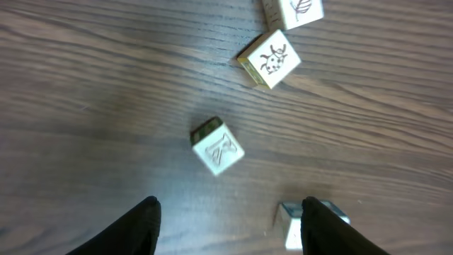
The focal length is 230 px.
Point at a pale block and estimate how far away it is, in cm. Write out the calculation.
Location: (290, 13)
Opposite edges: (265, 15), (323, 15)
Size in pixels = 323 - 265 = 58 px
True size ≈ 4.2 cm
Depth = focal length · true size / size in pixels = 230 · 4.2 / 58 = 16.7 cm
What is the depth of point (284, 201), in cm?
23.2
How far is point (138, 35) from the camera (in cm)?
16.9
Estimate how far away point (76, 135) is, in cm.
17.7
